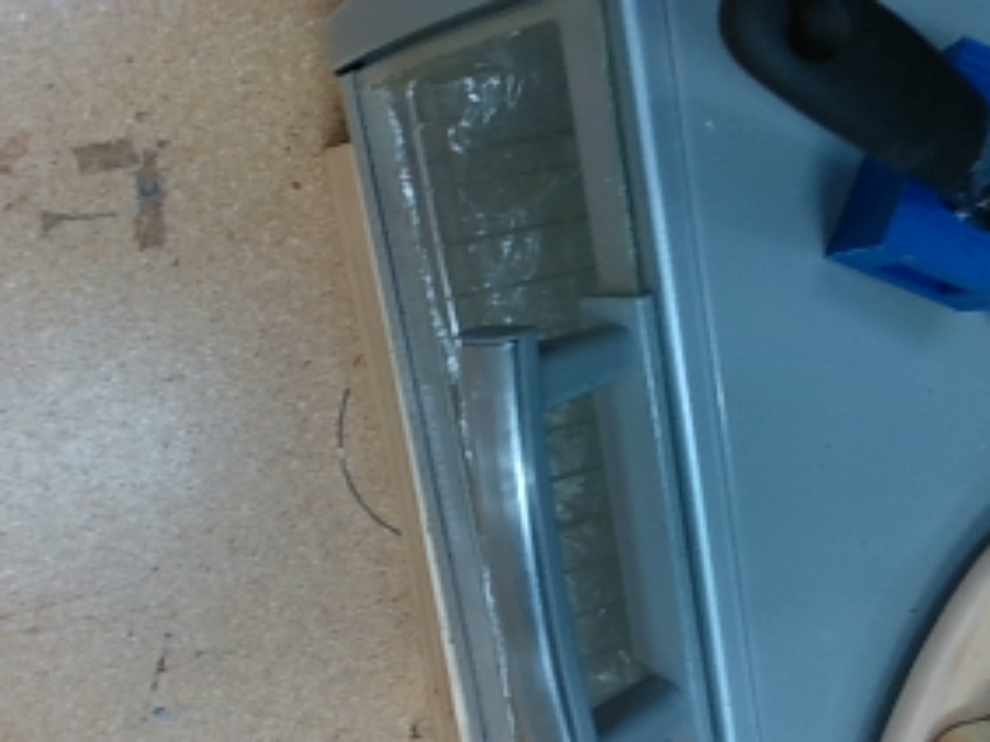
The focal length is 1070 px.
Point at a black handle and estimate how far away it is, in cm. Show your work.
Location: (844, 61)
Edge pixels: (854, 143), (922, 41)
Span in the image = √((922 − 854)² + (143 − 41)²) = 123 px
True span ≈ 2.3 cm
Distance from the camera = focal length × true span / span in the image = 1070 × 2.3 / 123 = 20.0 cm
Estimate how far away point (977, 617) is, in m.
0.300
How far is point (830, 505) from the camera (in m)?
0.295
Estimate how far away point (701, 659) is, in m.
0.295
